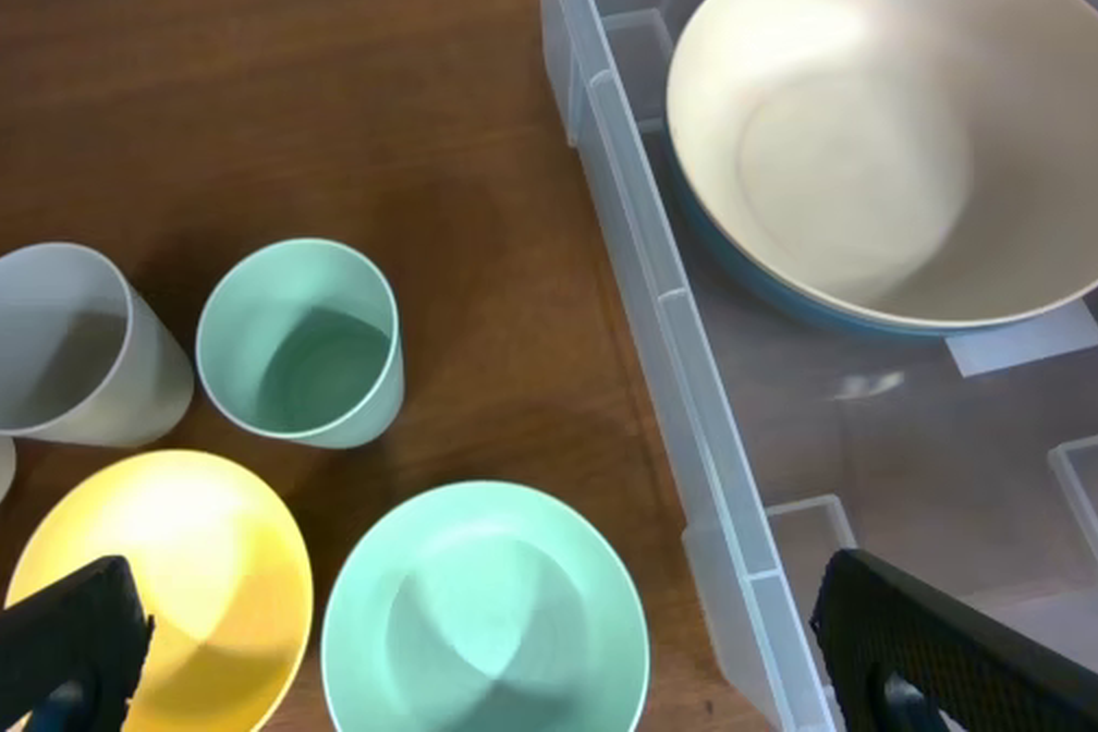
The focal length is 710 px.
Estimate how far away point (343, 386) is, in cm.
34.0
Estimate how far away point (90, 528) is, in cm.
29.2
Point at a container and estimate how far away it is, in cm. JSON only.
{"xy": [831, 428], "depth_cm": 32.5}
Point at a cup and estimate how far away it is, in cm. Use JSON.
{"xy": [299, 354], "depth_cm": 33.7}
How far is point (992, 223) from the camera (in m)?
0.32
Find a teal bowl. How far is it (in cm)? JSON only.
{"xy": [482, 635], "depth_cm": 30.1}
